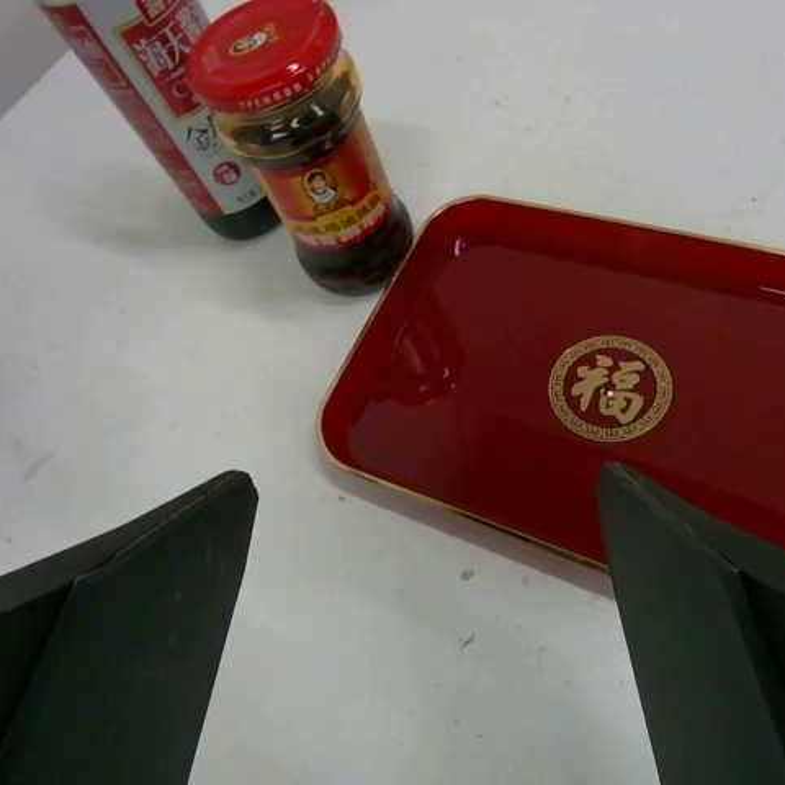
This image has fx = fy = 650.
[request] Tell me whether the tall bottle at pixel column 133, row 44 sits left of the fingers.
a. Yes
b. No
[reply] a
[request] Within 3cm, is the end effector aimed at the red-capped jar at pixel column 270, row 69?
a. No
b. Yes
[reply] a
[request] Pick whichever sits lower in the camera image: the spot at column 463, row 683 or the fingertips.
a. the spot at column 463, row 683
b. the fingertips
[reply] a
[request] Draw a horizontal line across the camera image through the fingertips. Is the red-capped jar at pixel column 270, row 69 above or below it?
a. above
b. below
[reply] a
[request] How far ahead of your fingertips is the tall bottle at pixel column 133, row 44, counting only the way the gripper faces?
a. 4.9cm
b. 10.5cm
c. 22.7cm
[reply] c
